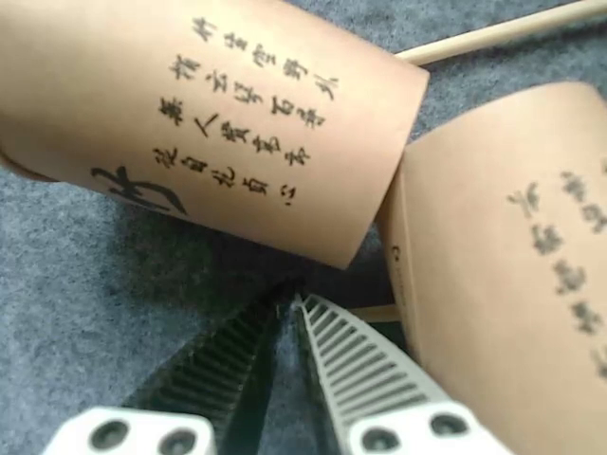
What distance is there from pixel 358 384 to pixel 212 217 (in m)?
0.045

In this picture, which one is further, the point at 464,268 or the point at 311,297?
the point at 311,297

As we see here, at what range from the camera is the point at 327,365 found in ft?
0.301

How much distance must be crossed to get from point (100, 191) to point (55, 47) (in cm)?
3.1

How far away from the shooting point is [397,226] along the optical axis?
0.288 feet

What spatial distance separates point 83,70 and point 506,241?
79 millimetres

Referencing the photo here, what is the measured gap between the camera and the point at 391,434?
6.8cm

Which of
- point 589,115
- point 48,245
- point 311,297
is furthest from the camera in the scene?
point 48,245

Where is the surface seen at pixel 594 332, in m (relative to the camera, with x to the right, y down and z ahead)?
(0.044, 0.016, 0.065)

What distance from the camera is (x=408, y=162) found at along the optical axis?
0.085 meters

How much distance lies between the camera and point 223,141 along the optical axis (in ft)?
0.260

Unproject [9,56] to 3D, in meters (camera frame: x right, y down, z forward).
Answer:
(-0.052, -0.030, 0.076)

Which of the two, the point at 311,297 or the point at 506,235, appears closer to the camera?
the point at 506,235

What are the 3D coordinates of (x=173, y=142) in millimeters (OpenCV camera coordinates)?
(-24, -16, 80)

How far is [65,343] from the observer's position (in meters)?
0.147

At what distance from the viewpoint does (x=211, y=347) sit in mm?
97

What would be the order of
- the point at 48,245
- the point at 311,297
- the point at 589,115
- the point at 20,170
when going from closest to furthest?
the point at 589,115
the point at 20,170
the point at 311,297
the point at 48,245

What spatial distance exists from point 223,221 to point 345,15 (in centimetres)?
9.2

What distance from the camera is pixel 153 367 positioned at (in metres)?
0.142

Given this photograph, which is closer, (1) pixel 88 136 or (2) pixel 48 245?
(1) pixel 88 136

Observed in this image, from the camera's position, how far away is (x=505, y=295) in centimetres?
7.2

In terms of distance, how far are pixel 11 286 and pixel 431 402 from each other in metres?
0.147
